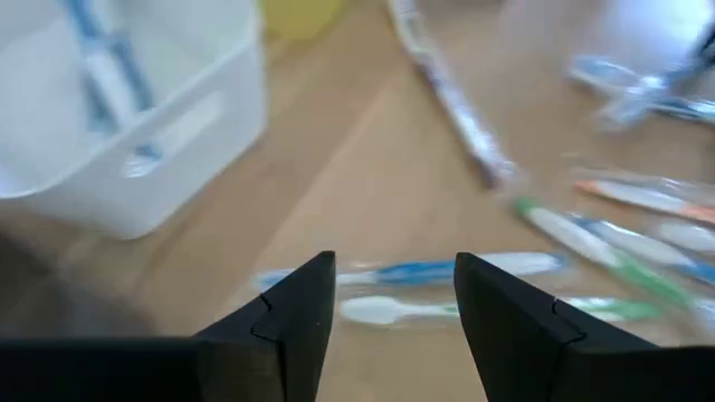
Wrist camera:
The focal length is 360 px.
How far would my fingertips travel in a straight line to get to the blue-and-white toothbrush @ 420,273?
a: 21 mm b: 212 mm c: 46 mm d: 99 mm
d

